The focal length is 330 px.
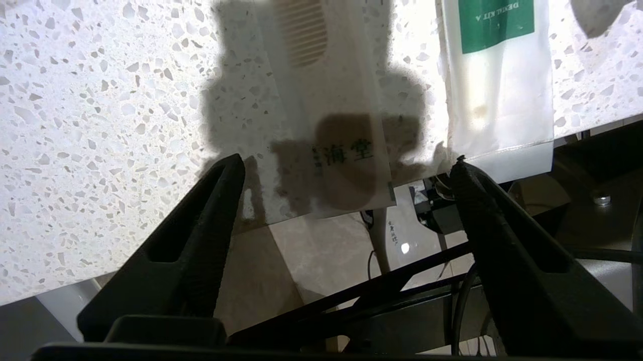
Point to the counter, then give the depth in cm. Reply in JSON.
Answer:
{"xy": [101, 126], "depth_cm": 13.8}

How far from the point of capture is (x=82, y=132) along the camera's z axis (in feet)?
0.46

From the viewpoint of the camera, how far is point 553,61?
128 mm

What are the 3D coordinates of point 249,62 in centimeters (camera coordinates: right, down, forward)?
(-2.8, -4.8, 12.8)

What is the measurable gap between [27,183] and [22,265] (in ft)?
0.16

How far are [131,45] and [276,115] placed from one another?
0.198ft

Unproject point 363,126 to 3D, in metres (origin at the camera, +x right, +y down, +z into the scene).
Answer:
(0.018, -0.024, 0.135)

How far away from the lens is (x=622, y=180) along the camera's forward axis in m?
0.22

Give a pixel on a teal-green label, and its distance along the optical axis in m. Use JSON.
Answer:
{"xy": [497, 27], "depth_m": 0.114}

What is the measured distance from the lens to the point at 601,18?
0.398 feet

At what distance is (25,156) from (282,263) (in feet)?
3.68

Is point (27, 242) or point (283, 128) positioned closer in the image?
point (283, 128)

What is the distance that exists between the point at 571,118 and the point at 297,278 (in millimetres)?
1255

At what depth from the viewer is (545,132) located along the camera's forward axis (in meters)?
0.13

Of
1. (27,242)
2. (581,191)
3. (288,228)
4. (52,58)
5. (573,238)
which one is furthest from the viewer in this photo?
(288,228)

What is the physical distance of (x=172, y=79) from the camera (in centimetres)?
13.1

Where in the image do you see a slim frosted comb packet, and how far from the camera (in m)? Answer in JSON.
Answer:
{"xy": [331, 101], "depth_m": 0.131}

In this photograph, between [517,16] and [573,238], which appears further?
[573,238]

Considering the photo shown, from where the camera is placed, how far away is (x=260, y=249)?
41.31 inches

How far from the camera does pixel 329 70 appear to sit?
0.416ft
